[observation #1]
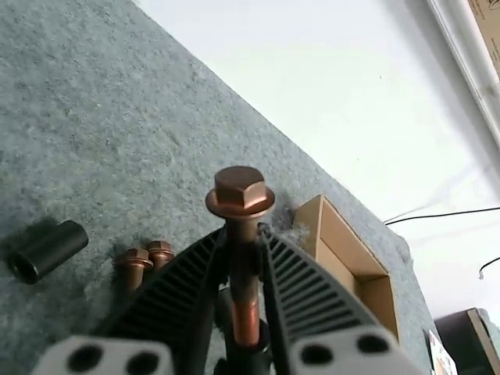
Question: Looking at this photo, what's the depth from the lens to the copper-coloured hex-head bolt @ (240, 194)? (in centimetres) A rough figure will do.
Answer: 11 cm

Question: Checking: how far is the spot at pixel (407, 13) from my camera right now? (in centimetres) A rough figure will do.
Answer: 40 cm

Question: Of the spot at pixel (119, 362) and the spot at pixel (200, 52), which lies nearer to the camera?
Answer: the spot at pixel (119, 362)

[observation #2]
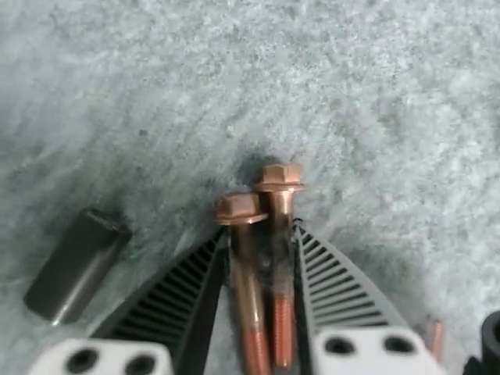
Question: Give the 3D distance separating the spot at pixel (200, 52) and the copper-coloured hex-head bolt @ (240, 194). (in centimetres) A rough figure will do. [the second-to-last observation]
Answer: 35 cm

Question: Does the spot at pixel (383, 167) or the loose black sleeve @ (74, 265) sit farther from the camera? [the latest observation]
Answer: the spot at pixel (383, 167)

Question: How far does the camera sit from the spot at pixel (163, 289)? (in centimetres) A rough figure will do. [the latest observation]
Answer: 10 cm

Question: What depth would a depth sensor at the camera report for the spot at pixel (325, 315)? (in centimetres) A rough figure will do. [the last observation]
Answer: 8 cm

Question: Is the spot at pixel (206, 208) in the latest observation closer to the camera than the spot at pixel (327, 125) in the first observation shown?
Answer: yes

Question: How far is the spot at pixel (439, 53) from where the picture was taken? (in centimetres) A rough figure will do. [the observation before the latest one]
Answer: 44 cm

